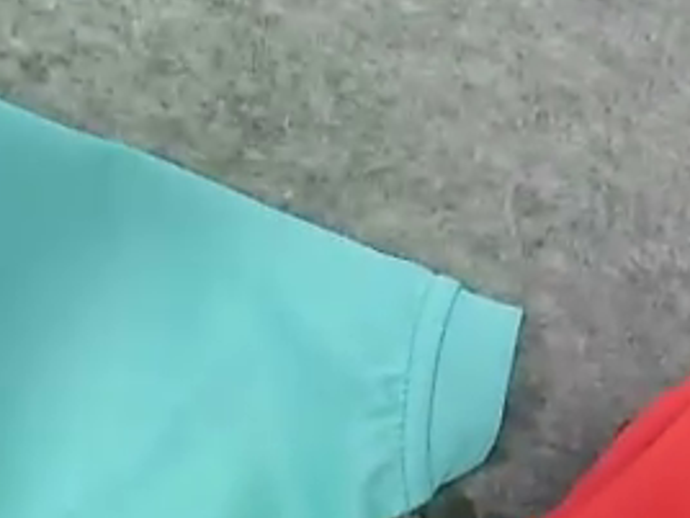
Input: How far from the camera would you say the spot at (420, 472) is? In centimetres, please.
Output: 33.4 centimetres
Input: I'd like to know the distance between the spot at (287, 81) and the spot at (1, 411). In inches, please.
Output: 5.3 inches
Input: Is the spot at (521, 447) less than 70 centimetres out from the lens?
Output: Yes
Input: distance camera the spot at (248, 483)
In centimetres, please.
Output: 33.2 centimetres
